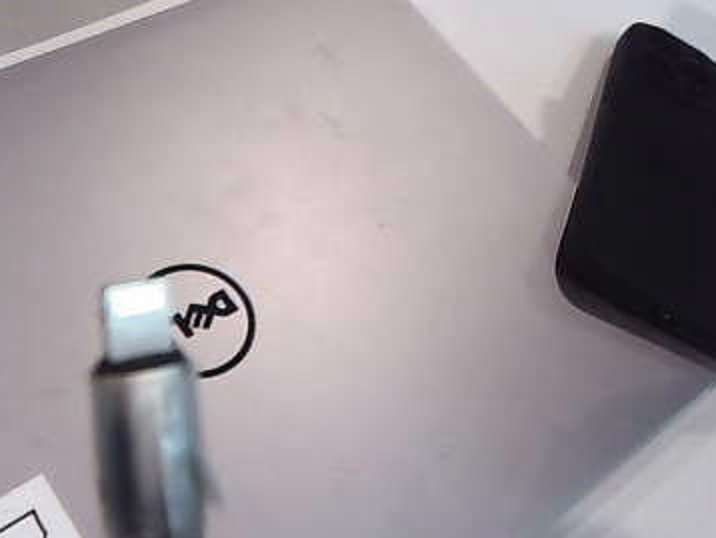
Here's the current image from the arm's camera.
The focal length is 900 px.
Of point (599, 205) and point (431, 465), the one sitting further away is point (599, 205).
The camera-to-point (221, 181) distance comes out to 31.3 centimeters.
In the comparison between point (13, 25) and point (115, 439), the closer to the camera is point (115, 439).
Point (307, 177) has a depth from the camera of 32.5 centimeters.
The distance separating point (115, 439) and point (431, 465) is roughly 21.6 centimeters.
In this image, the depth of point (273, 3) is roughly 36.3 centimeters.
